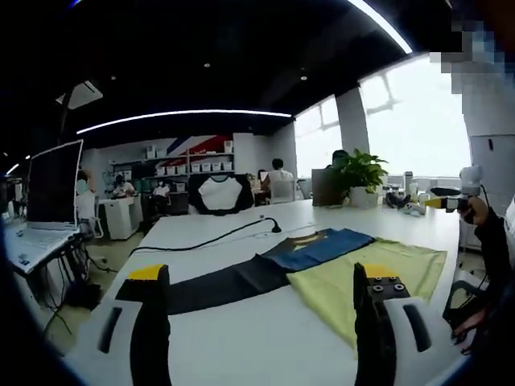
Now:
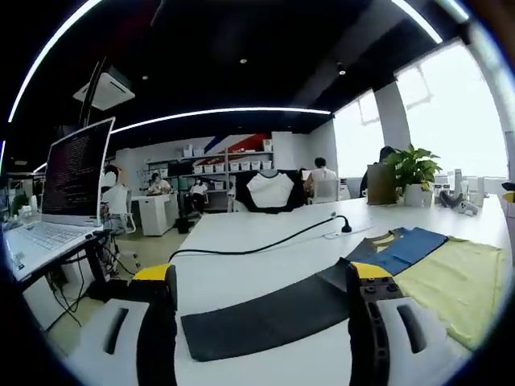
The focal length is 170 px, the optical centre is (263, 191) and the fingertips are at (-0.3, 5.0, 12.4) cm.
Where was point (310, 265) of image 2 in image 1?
[230, 260]
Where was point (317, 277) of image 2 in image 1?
[232, 269]
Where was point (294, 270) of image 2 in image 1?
[216, 263]
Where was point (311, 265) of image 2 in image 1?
[232, 259]
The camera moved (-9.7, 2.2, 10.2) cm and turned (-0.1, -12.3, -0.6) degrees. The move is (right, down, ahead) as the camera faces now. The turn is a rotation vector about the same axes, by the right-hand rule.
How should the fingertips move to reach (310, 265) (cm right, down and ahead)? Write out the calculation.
Same point in image 1: (230, 260)
Lens distortion: too large to triangulate
Depth: about 32.8 cm
Right of the camera: about 10.1 cm
Down from the camera: about 16.0 cm
From the fingertips = (right, down, depth) - fingertips = (10.1, 16.0, 32.8) - (-0.3, 5.0, 12.4) = (10.4, 11.0, 20.4) cm
Between the fingers? no
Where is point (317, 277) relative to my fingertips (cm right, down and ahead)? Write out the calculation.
Same point in image 1: (232, 269)
Lens distortion: too large to triangulate
Depth: about 27.3 cm
Right of the camera: about 10.1 cm
Down from the camera: about 16.1 cm
From the fingertips = (right, down, depth) - fingertips = (10.1, 16.1, 27.3) - (-0.3, 5.0, 12.4) = (10.4, 11.1, 14.9) cm
Between the fingers? no
